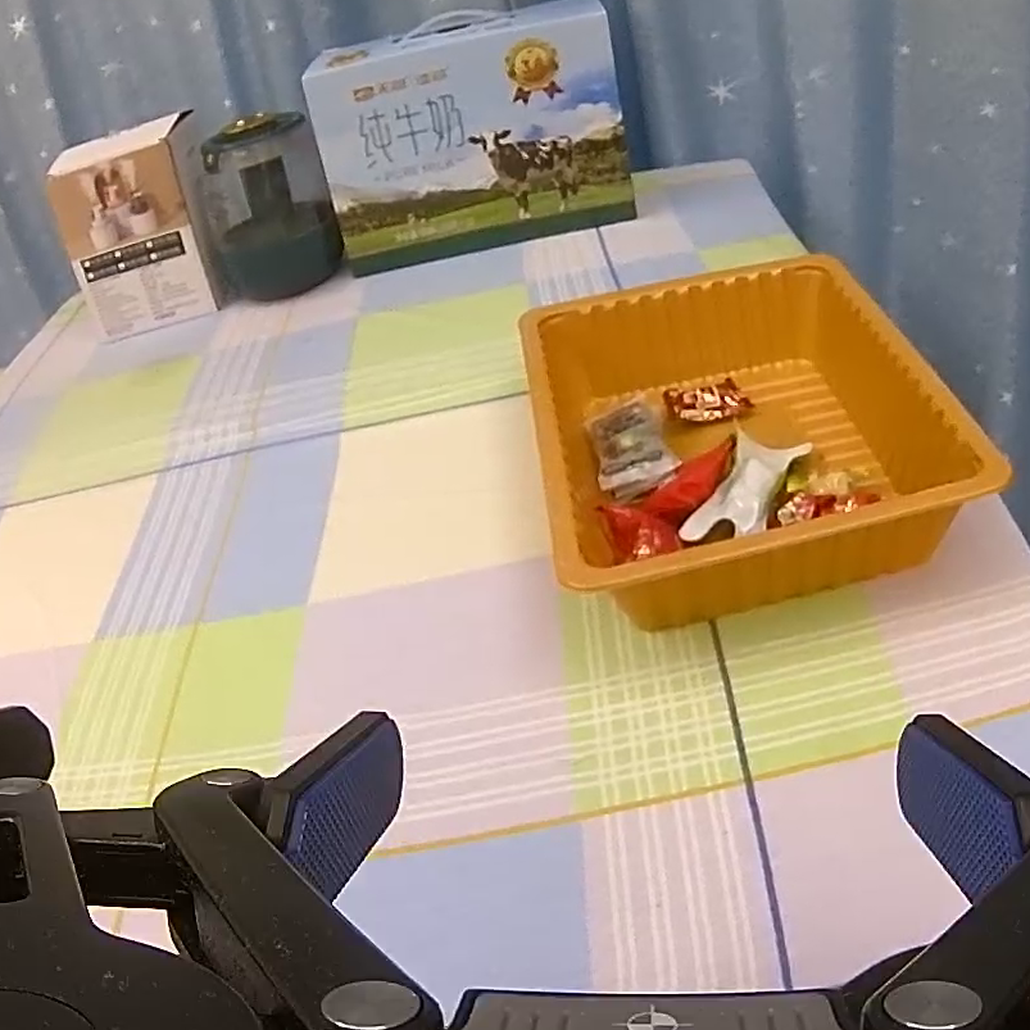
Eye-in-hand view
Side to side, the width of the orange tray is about 219 mm.
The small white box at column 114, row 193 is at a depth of 779 mm.
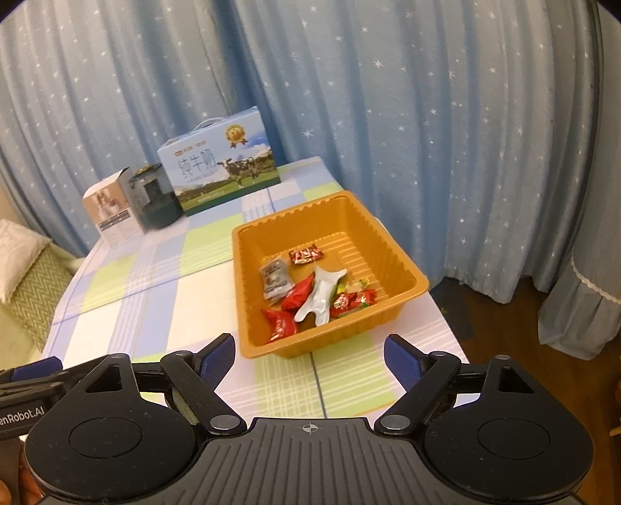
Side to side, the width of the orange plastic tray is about 218 mm.
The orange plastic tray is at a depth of 496 mm.
